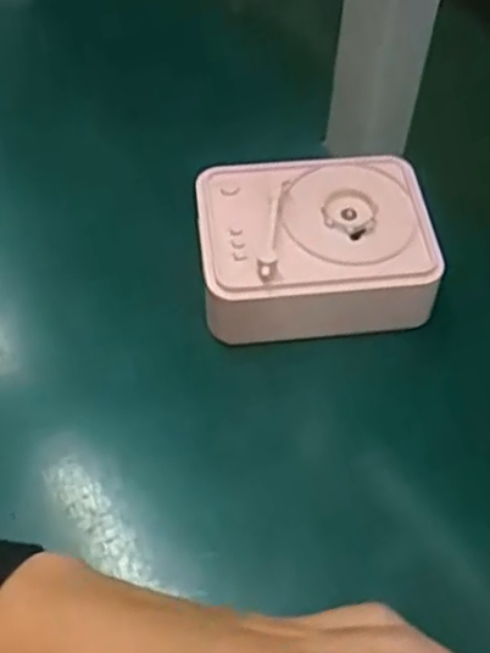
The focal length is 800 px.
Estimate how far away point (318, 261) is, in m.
0.428
